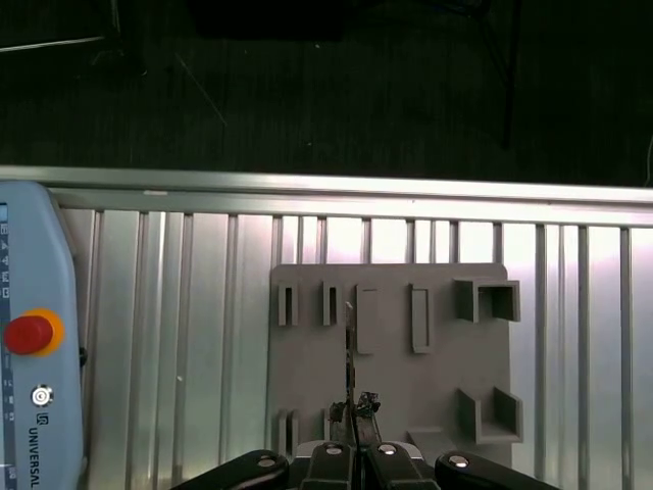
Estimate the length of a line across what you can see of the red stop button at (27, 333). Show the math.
True size ≈ 2.7 cm
Endpoints: (25, 317), (31, 353)
Apparent size = √((31 − 25)² + (353 − 317)²) = 36 px
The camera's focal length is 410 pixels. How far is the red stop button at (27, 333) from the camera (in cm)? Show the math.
Depth = focal length × true size ÷ apparent size = 410 × 2.7 ÷ 36 = 30.8 cm
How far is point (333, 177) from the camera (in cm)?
36.1
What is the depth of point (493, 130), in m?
1.202
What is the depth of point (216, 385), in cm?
35.0
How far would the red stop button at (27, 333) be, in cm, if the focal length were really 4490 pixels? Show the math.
Depth = focal length × true size ÷ apparent size = 4490 × 2.7 ÷ 36 = 336.8 cm
